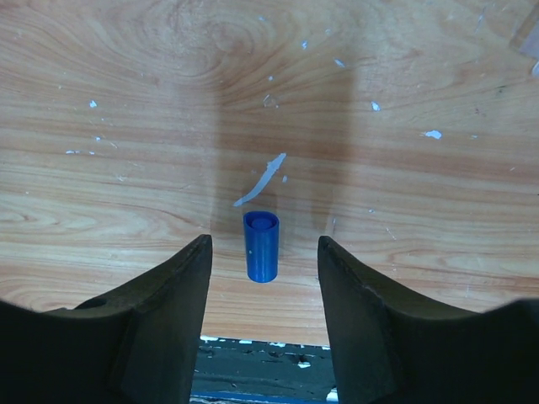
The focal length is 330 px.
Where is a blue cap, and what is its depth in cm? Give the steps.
Position in the image: (261, 225)
Endpoints: (261, 211), (261, 282)
Apparent size = 282 - 211 = 71 px
Actual size ≈ 3.3 cm
Depth = focal length * actual size / apparent size = 330 * 3.3 / 71 = 15.3 cm
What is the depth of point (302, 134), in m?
0.130
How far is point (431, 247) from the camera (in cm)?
15.5
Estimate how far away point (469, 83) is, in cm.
11.6
